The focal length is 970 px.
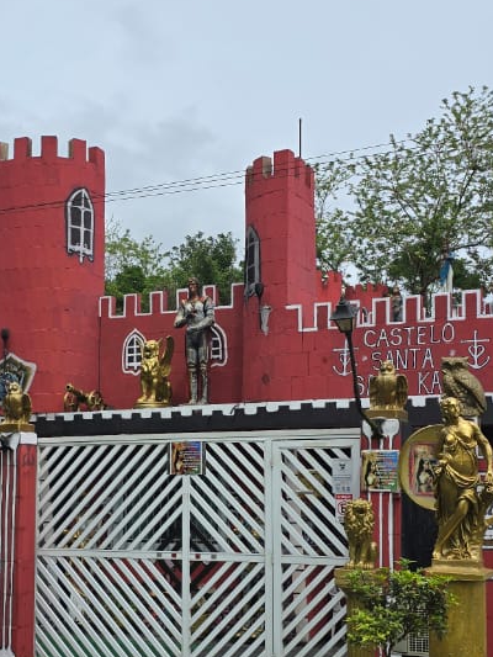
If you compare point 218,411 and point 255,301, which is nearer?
point 218,411

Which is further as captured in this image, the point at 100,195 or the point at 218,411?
the point at 100,195

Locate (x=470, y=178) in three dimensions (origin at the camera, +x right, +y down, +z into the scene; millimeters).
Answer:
(6931, -4585, 31940)

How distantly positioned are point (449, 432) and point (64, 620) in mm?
5048

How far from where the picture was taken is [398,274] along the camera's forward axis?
32.5 meters

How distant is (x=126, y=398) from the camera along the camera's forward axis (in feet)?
65.0

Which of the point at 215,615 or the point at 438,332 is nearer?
the point at 215,615

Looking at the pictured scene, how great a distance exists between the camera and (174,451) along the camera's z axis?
1036 centimetres

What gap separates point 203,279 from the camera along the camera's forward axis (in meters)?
41.0

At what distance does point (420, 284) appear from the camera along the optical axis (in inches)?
1256

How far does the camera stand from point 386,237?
107ft

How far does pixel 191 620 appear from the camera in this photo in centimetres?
987

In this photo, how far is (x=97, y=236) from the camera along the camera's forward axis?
20.3m

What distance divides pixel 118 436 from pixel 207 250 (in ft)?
108

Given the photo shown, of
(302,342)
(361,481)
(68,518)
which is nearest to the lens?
(361,481)

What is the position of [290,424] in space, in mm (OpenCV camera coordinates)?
(448, 1007, 10112)

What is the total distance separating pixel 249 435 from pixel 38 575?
2.94 m

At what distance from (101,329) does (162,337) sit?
4.20 feet

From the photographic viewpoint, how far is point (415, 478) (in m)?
8.80

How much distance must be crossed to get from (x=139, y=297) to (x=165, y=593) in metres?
10.9

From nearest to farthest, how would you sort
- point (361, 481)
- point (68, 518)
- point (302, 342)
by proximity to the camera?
point (361, 481) → point (68, 518) → point (302, 342)

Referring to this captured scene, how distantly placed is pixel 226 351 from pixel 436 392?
14.2 ft

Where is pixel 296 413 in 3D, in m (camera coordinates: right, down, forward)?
(0.53, 0.92, 10.44)
